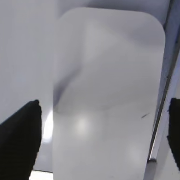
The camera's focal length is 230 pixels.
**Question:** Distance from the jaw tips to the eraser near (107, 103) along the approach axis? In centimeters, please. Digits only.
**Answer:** 2

